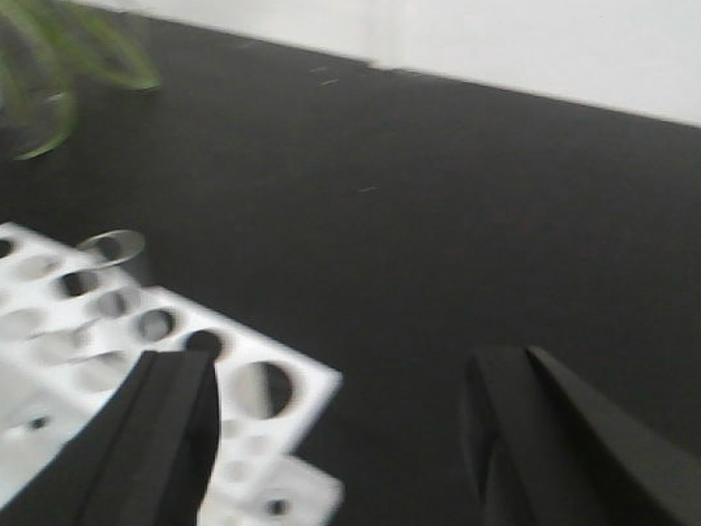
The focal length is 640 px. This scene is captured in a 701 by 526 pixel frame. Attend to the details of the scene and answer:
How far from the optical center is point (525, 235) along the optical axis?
1.771ft

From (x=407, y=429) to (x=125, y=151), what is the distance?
16.59 inches

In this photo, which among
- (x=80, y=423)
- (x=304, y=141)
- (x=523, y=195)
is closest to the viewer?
(x=80, y=423)

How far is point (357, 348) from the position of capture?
44.0 centimetres

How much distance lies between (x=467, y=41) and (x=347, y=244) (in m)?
0.374

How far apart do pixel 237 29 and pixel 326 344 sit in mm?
647

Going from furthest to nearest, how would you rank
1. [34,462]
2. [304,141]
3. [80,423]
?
1. [304,141]
2. [34,462]
3. [80,423]

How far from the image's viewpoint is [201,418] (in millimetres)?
99

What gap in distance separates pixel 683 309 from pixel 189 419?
46.1 cm

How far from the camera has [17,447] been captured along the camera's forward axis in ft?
1.239

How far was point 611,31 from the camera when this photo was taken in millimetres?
681

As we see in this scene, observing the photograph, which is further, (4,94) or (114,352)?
(4,94)

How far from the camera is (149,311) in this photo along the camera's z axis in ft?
1.078

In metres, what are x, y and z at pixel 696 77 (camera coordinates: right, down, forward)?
(0.356, -0.192, 0.667)

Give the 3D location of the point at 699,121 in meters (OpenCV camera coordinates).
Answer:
(0.370, -0.151, 0.689)

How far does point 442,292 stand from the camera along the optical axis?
484 mm

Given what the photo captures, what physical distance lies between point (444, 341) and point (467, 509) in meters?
0.119

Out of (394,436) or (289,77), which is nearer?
(394,436)

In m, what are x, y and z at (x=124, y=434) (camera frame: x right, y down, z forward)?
(-0.030, 0.023, 0.087)

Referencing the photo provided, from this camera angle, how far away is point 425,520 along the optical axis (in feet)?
1.143

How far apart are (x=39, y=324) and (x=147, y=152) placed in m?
0.354

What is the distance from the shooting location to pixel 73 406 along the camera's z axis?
0.288 metres

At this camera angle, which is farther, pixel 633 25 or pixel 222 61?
pixel 222 61
